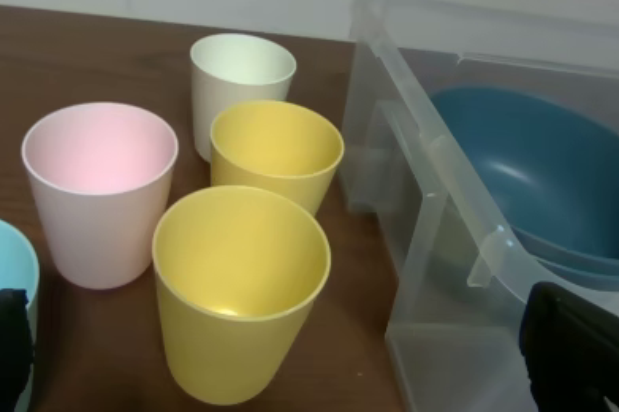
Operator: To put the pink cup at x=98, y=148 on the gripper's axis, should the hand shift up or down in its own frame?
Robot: Down
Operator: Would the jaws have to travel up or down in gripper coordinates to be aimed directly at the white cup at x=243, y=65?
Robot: Down
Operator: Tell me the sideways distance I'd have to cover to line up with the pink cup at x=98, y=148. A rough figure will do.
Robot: 10 centimetres left
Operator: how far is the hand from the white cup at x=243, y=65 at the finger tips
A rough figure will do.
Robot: Roughly 31 centimetres
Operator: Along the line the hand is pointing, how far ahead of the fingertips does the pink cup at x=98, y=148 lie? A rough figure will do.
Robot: Roughly 19 centimetres
